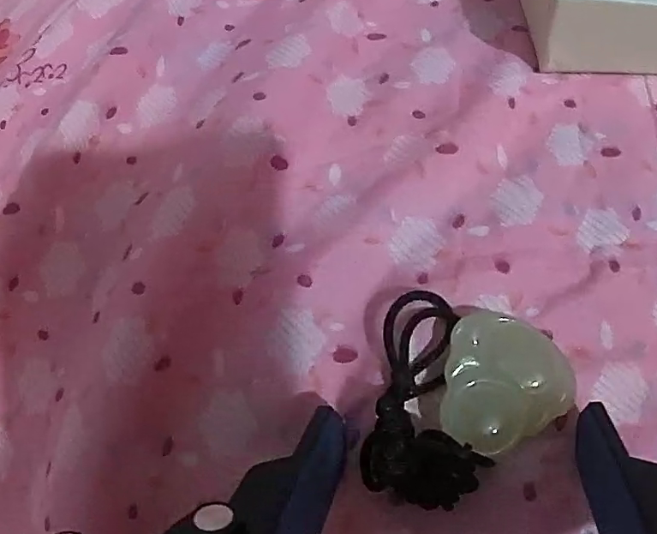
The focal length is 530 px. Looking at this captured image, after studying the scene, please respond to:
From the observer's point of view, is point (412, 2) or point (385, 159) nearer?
point (385, 159)

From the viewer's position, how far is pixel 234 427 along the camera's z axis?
12.6cm

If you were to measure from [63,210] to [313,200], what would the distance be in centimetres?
8.3

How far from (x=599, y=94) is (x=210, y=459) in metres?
0.158

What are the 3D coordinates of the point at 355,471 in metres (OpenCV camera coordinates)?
(0.005, 0.048, 0.118)

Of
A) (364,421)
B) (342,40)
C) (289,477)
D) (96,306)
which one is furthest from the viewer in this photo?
(342,40)

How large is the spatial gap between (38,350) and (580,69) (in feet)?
0.628

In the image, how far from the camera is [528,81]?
0.155 meters

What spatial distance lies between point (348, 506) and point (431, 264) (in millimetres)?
64

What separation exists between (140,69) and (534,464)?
0.571 ft

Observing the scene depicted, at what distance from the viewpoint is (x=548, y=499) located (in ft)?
0.348

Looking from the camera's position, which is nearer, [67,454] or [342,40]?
[67,454]

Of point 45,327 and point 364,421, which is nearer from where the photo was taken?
point 364,421

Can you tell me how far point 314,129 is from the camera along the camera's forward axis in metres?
0.158

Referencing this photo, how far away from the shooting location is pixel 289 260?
14.1cm

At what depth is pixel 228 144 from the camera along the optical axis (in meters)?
0.159

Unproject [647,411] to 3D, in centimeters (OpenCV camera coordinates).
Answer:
(7.6, 3.6, 10.8)

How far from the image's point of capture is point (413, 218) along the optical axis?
14.1 centimetres

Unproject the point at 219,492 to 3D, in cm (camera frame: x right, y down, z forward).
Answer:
(-2.9, 5.4, 12.1)

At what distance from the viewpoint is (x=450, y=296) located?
13.0cm

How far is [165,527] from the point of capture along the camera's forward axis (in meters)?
0.119

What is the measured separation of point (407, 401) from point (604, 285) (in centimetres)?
6.0

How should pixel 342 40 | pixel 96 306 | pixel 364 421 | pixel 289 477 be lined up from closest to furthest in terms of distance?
pixel 289 477, pixel 364 421, pixel 96 306, pixel 342 40
